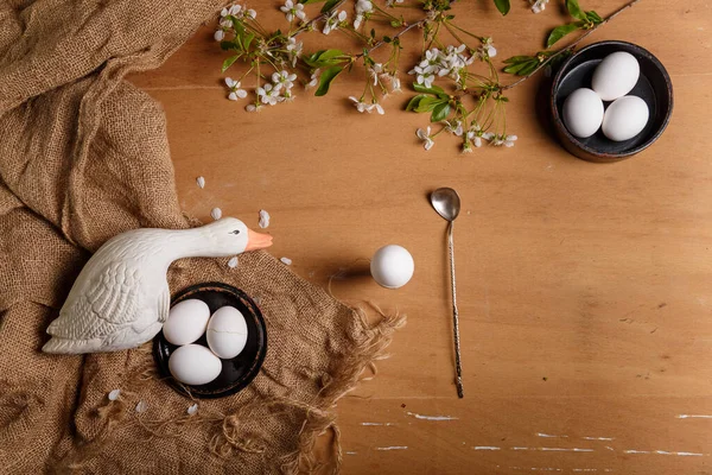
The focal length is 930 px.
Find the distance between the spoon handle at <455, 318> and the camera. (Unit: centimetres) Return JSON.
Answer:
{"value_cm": 101.4}
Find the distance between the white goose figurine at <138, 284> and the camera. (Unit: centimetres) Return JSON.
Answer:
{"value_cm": 92.2}
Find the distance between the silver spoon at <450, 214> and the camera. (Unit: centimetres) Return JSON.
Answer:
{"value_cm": 102.6}
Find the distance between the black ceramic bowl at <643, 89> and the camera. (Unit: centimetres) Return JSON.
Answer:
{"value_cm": 102.4}
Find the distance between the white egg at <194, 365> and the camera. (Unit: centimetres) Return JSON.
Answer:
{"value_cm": 95.4}
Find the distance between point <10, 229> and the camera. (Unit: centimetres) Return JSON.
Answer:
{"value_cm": 99.5}
